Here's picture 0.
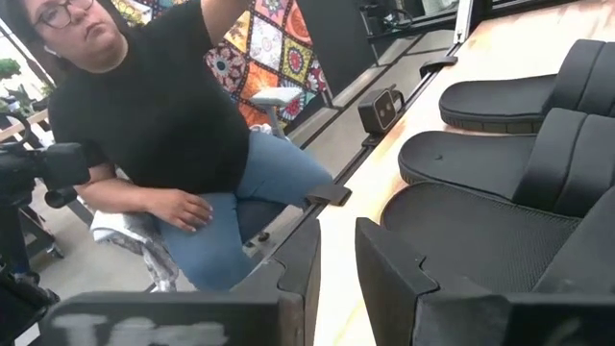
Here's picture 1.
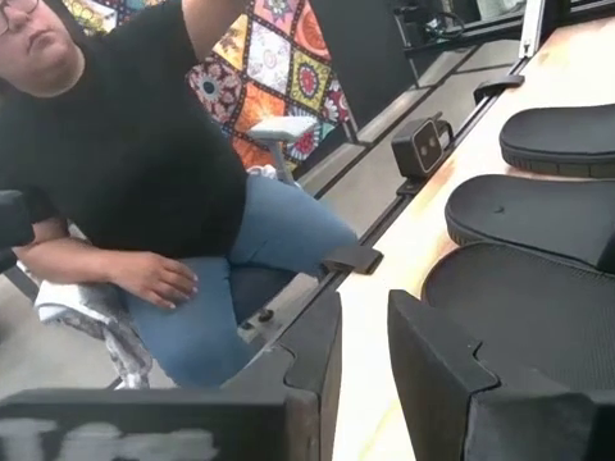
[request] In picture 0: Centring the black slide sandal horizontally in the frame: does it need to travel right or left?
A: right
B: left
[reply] B
